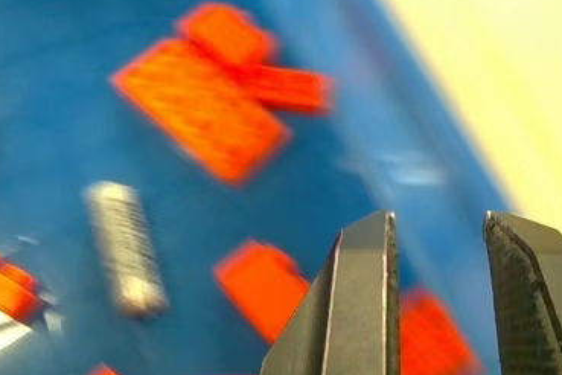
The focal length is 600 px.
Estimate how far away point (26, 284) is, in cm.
19.9
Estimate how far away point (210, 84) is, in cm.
24.1
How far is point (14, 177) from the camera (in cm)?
21.5
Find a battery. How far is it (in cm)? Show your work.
Pixel: (118, 215)
Edge pixels: (101, 255), (150, 242)
Size in the image = √((150 - 101)² + (255 - 242)²) = 51 px
Actual size ≈ 1.7 cm
Distance = focal length × actual size / size in the image = 600 × 1.7 / 51 = 20.0 cm
